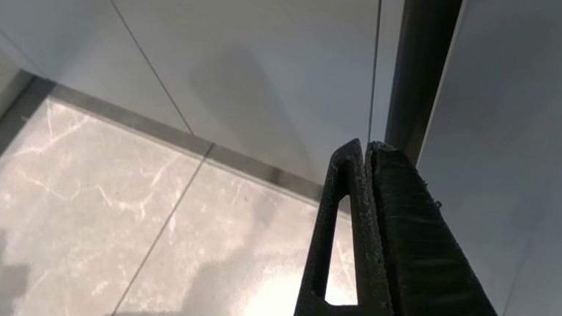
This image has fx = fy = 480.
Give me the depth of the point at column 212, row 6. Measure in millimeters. It's roughly 474 millimeters from the lens.
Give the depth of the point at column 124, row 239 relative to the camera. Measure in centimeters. Somewhere near 89.7 centimeters.
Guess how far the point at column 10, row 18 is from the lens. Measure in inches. Around 29.4 inches.
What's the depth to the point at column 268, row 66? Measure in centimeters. Somewhere near 52.1 centimeters.
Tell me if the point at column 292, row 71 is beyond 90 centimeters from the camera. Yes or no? no
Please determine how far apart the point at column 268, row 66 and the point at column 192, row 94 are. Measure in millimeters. About 201 millimeters, straight-line.
